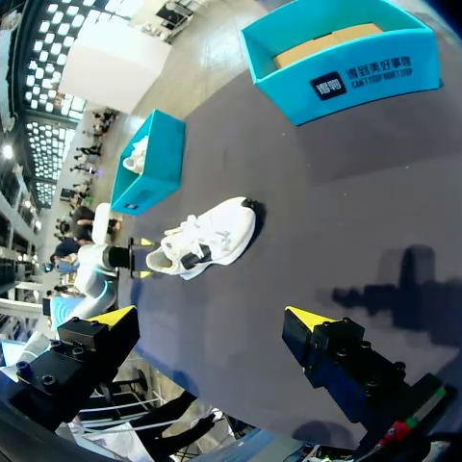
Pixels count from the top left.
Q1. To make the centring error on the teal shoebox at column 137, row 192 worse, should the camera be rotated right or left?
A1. right

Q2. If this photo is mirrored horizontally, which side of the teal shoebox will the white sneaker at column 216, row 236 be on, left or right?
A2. left

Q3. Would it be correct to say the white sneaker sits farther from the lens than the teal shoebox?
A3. no

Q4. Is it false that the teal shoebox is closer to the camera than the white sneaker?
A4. yes

